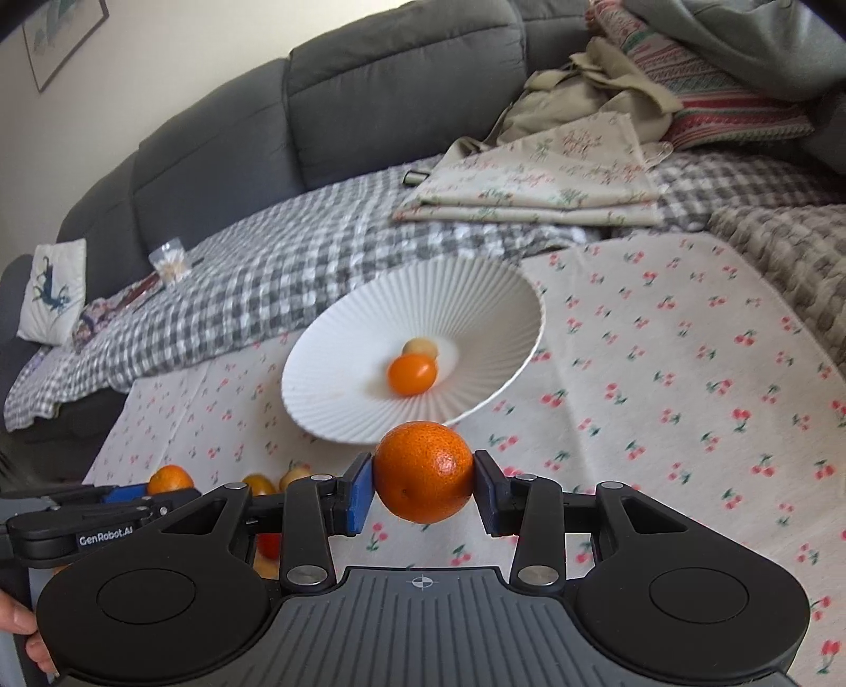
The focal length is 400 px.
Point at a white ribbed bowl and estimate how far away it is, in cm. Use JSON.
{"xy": [318, 412], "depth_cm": 28.2}
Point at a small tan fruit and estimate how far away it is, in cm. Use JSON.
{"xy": [421, 346], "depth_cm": 31.4}
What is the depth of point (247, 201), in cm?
86.4
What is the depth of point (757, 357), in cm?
20.2
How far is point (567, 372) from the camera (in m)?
0.276
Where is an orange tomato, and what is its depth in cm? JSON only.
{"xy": [411, 374], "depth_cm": 29.2}
